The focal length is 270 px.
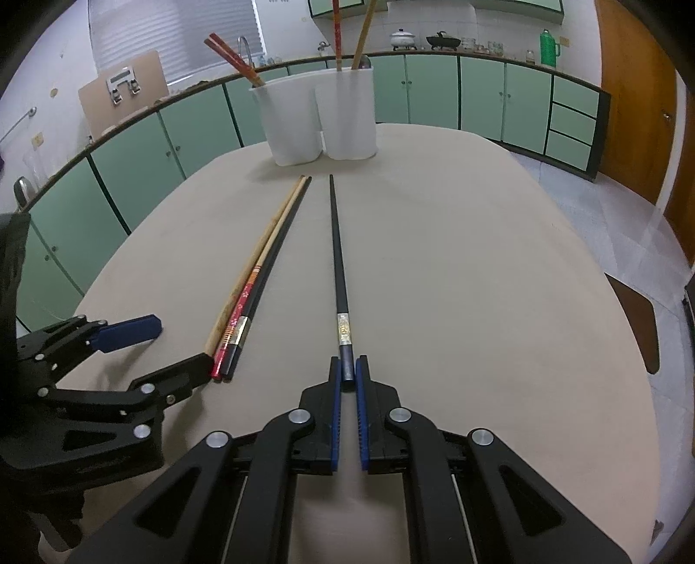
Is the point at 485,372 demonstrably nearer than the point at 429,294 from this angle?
Yes

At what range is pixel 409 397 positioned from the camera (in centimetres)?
11.2

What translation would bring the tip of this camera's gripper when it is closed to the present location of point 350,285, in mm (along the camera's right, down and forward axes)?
(0, -42, 32)

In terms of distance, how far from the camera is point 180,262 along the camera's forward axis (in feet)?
0.692

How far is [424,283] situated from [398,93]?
2.437m

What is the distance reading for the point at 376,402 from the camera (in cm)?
8.5

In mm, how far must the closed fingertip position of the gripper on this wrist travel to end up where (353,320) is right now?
28

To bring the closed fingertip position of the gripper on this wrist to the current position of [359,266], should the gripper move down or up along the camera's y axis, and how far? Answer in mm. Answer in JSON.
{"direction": "up", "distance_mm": 55}

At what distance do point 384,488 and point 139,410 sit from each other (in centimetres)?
10.4

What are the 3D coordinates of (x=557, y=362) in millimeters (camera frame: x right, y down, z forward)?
(110, 35, 106)

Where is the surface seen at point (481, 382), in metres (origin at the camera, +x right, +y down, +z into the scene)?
(0.063, 0.041, 0.110)

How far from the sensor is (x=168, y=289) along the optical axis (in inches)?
7.43

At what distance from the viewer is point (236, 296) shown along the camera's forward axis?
16.5 cm

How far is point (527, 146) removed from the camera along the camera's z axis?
145.4 cm

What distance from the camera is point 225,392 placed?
0.123 metres

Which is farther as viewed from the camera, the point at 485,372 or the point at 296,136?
the point at 296,136

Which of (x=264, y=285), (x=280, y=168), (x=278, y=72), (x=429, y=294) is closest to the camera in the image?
(x=429, y=294)

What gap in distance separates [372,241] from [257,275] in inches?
3.28

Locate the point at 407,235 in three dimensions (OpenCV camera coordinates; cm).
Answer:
(4.3, -4.3, 18.7)

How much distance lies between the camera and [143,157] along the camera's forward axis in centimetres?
93.4

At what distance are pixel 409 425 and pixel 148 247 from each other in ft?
1.072

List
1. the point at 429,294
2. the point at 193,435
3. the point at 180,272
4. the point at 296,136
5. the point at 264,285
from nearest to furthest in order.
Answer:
the point at 193,435, the point at 429,294, the point at 264,285, the point at 180,272, the point at 296,136

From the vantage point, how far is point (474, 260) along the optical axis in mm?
162

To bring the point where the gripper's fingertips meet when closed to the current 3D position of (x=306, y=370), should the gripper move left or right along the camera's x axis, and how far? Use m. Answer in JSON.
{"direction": "left", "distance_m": 0.021}

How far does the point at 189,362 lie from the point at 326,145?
0.300m

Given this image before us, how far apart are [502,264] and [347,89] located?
24.2 centimetres

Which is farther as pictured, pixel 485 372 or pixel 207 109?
pixel 207 109
